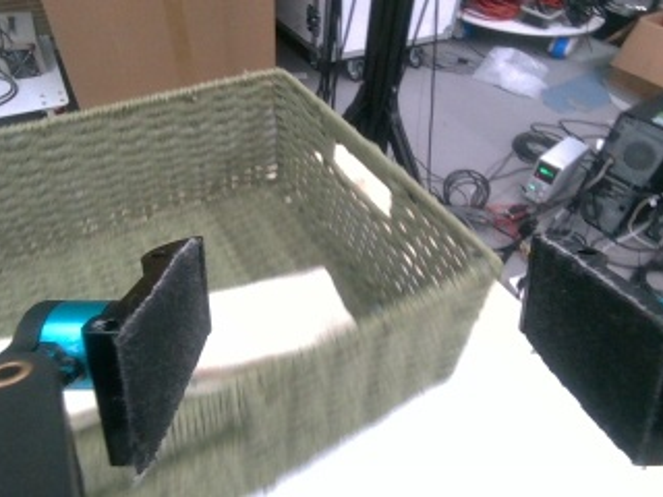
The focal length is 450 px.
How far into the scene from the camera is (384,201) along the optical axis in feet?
1.027

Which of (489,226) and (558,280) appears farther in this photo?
(489,226)

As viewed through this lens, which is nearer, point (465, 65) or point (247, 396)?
point (247, 396)

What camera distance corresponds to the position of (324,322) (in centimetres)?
34.4

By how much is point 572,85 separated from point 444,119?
78.7 cm

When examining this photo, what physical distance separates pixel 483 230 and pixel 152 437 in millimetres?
1418

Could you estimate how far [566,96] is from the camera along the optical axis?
2.113 m

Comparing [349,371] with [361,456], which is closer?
[349,371]

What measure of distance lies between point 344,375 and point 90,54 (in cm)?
173.2

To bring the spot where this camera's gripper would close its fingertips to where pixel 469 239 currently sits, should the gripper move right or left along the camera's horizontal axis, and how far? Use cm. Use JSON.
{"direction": "right", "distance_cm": 7.1}

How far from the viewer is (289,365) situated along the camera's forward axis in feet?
0.635

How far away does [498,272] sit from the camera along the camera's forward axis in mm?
243

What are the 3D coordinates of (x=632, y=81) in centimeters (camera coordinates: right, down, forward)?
(138.5, -76.7, 209.3)

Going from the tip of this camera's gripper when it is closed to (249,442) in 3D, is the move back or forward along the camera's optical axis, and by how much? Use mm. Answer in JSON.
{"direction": "forward", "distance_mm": 108}

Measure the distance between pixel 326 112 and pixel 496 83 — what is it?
82.48 inches

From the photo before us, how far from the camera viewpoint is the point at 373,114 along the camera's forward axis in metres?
1.260

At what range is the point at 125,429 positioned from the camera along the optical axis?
0.068 metres

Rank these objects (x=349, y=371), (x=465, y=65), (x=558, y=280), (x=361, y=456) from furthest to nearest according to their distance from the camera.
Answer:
(x=465, y=65) > (x=361, y=456) > (x=349, y=371) > (x=558, y=280)

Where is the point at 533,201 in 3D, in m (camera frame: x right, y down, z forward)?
(0.662, -0.153, 1.492)

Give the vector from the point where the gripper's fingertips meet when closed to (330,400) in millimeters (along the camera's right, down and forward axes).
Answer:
(-6, 74, 126)

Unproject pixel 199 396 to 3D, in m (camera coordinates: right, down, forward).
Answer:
(-0.052, 0.058, 0.175)

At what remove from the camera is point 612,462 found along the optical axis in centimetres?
29.5

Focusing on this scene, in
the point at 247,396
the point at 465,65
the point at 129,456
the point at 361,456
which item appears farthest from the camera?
the point at 465,65

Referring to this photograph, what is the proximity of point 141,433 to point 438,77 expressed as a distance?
233.1 cm

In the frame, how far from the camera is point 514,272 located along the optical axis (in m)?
1.285

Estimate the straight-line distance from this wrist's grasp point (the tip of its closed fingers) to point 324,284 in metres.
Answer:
0.258

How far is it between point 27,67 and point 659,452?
2.297 m
